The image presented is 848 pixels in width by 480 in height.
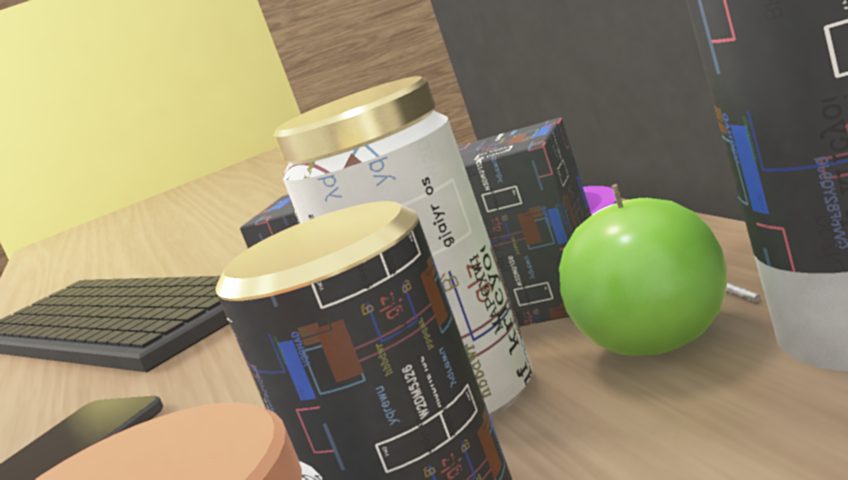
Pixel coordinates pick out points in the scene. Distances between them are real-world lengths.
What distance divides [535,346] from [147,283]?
48.0cm

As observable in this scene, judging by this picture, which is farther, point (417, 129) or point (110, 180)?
point (110, 180)

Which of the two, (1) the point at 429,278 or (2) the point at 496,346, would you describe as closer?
(1) the point at 429,278

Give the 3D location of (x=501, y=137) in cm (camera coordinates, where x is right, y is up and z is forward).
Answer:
(4.2, 5.5, 52.0)

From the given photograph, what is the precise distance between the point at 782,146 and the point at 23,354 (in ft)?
2.221

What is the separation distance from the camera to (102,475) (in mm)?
232

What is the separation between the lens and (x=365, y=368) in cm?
27.4

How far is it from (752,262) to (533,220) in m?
0.111

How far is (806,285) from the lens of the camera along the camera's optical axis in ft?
1.161

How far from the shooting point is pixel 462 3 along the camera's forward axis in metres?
1.587

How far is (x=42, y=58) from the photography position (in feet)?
4.932

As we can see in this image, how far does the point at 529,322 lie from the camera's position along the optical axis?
1.650 feet

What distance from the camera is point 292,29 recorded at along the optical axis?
346.5cm

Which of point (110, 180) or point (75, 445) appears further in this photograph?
point (110, 180)

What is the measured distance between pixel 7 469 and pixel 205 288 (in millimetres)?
241

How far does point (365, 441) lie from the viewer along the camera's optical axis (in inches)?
11.01

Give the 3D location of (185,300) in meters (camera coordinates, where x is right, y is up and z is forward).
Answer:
(-0.183, -0.047, 0.741)
